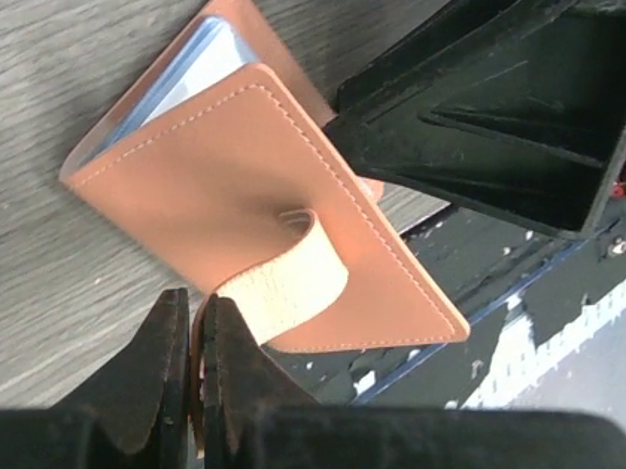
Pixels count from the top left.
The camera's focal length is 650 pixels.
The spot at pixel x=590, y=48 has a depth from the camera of 17.2 cm.
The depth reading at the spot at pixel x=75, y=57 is 17.6 cm.
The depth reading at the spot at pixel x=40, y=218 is 18.3 cm.
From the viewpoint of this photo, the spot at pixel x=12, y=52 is 16.5 cm away.
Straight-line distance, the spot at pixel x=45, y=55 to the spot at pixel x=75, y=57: 0.9 cm.
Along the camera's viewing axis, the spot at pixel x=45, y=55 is 17.1 cm out.
